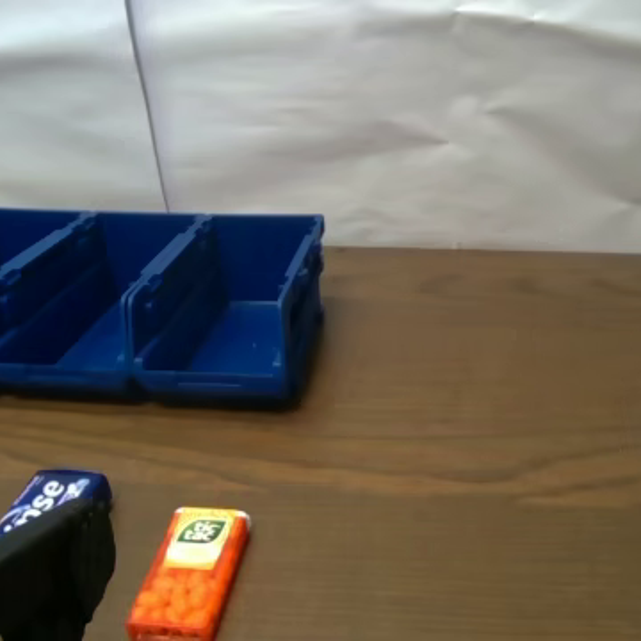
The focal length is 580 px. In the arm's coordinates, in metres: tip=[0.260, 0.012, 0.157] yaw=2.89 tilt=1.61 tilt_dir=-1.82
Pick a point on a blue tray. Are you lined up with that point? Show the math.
Blue tray: pixel (48, 301)
Where the gripper would land if lowered vertically: below the image
Error right in the image ≈ -0.255 m
Error up in the image ≈ 0.266 m
Image right, in the arm's axes = (cos(yaw), sin(yaw)) = (cos(2.89), sin(2.89)) = (-0.969, 0.249)
Image up, in the arm's axes = (-sin(yaw), cos(yaw)) = (-0.249, -0.969)
Move = error right × image right + error up × image up = -0.255 × (-0.969, 0.249) + 0.266 × (-0.249, -0.969) = (0.181, -0.321) m
Goal = tip + move = (0.260, 0.012) + (0.181, -0.321) = (0.441, -0.309) m
Length of the move = √(0.181² + (-0.321)²) = 0.369 m
Lined up (within 0.02 m)? 0.369 ≥ 0.02, so no
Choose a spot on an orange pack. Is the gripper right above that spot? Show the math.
Orange pack: pixel (187, 584)
Where the gripper would land if lowered vertically: below the image
Error right in the image ≈ -0.093 m
Error up in the image ≈ 0.077 m
Image right, in the arm's axes = (cos(yaw), sin(yaw)) = (cos(2.89), sin(2.89)) = (-0.969, 0.249)
Image up, in the arm's axes = (-sin(yaw), cos(yaw)) = (-0.249, -0.969)
Move = error right × image right + error up × image up = -0.093 × (-0.969, 0.249) + 0.077 × (-0.249, -0.969) = (0.071, -0.098) m
Goal = tip + move = (0.260, 0.012) + (0.071, -0.098) = (0.331, -0.086) m
Length of the move = √(0.071² + (-0.098)²) = 0.121 m
Lined up (within 0.02 m)? 0.121 ≥ 0.02, so no
